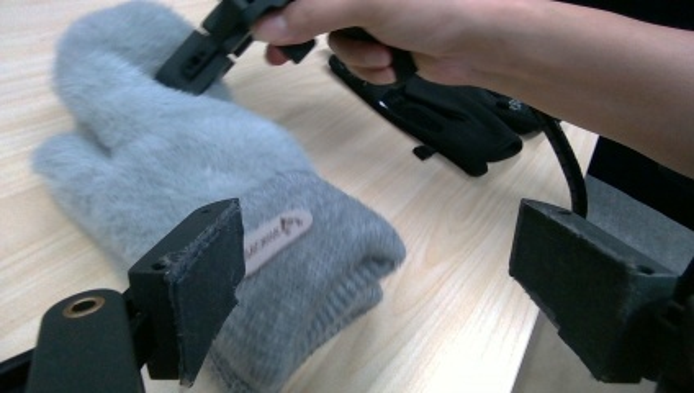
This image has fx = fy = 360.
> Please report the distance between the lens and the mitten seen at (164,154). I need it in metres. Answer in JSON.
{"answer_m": 0.169}
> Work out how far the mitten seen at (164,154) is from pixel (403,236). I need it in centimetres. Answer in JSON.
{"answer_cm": 14.7}
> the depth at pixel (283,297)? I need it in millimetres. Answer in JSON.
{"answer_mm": 131}
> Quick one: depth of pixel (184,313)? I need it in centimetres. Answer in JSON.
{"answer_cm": 6.7}
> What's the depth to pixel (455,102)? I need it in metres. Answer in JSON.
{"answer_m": 0.345}
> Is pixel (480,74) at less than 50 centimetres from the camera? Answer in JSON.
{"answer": true}
